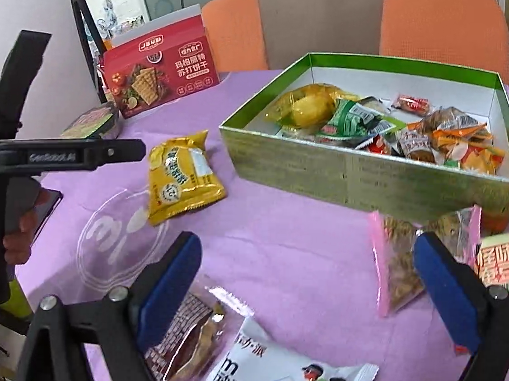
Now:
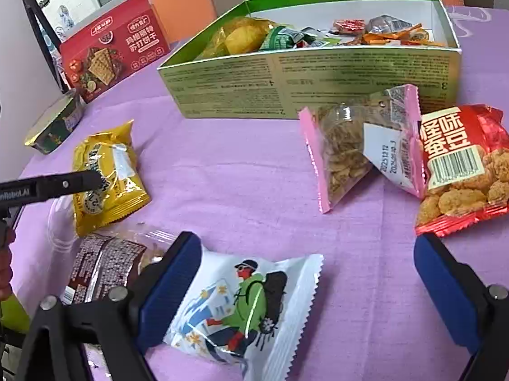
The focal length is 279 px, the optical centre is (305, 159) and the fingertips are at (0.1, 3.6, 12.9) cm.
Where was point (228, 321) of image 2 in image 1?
out of view
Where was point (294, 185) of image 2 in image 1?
[354, 283]
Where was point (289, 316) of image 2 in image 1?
out of view
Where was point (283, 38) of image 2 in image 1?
[354, 118]
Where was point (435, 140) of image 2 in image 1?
[489, 269]
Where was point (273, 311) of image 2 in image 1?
out of view
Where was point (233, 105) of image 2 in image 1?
[297, 182]
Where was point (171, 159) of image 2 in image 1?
[225, 226]
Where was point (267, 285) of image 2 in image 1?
out of view
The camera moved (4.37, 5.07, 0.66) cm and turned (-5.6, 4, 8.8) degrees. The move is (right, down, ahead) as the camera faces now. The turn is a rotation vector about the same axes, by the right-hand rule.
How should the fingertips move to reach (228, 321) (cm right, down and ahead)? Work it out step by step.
Same point in image 1: out of view, so can't triangulate
Estimated depth ≈ 10.8 cm
Right of the camera ≈ -3.5 cm
Down from the camera ≈ 7.4 cm
Offset = (right, down, depth) - fingertips = (-3.5, 7.4, 10.8) - (0.1, 3.6, 12.9) = (-3.6, 3.8, -2.1) cm
Is that point where the fingertips would close? no
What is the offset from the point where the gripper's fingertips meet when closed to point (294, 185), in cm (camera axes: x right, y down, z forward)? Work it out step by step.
Same point in image 1: (354, 283)
Lens distortion: too large to triangulate
Estimated depth ≈ 19.6 cm
Right of the camera = (x - centre x) * depth / focal length = (294 - 305) * 19.6 / 279 = -0.8 cm
Down from the camera = (y - centre y) * depth / focal length = (185 - 159) * 19.6 / 279 = 1.8 cm
Offset = (right, down, depth) - fingertips = (-0.8, 1.8, 19.6) - (0.1, 3.6, 12.9) = (-0.9, -1.8, 6.7) cm
Is that point where the fingertips would close? no
